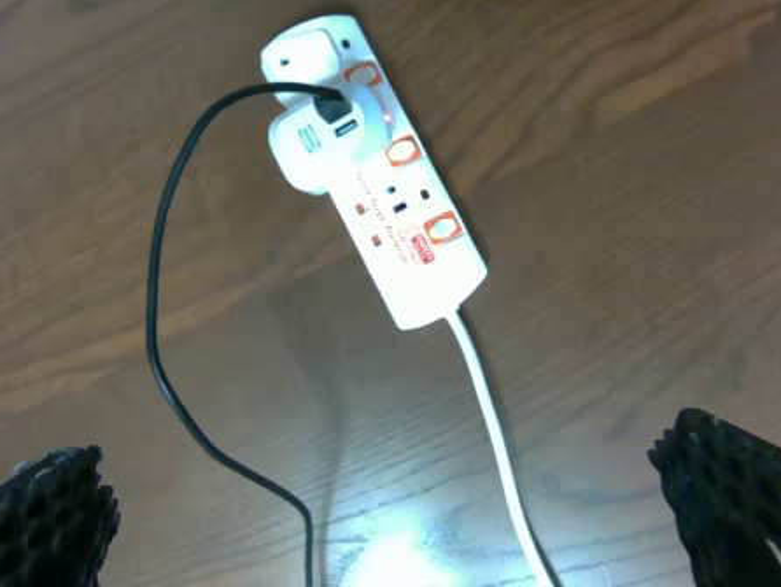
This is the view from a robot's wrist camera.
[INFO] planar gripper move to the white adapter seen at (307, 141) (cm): 3.1 left; 0.2 up
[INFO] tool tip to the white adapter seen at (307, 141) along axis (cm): 25.5
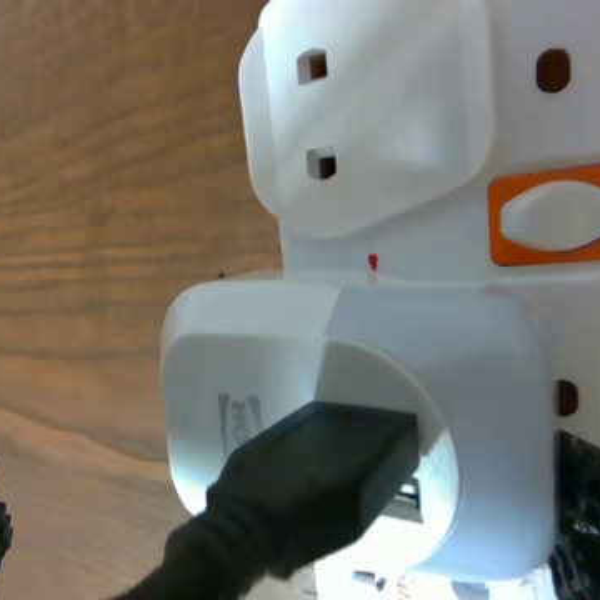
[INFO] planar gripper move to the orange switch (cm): 5.3 right; 4.7 up
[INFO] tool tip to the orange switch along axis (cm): 1.4
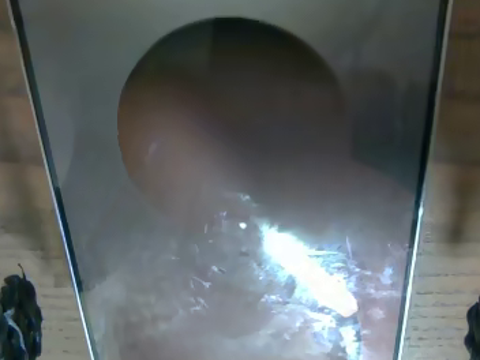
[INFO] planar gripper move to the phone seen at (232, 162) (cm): 0.5 left; 3.2 up
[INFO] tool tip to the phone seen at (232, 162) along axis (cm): 1.1
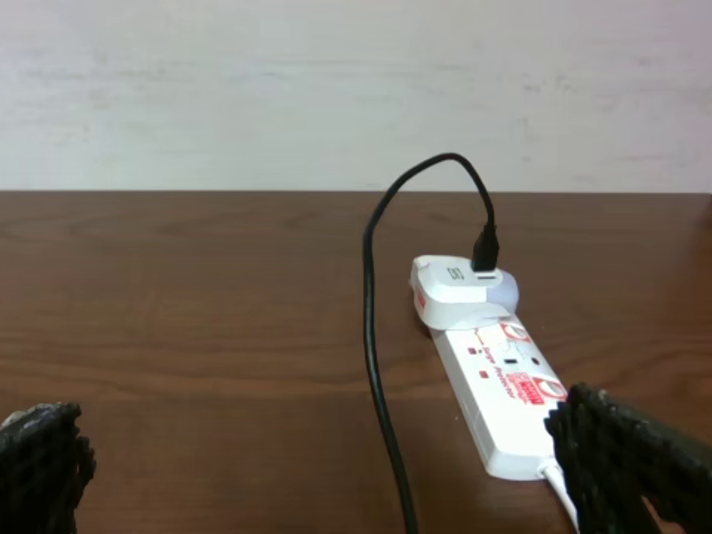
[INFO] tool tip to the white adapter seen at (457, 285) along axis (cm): 22.8
